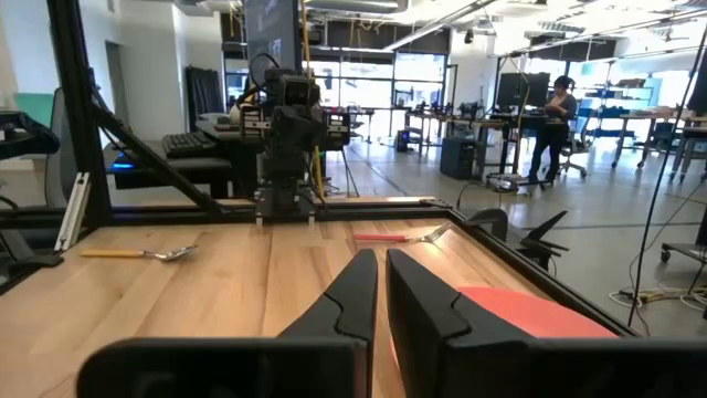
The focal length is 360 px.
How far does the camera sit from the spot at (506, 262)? 0.599 m
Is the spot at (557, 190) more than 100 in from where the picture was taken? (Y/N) Y
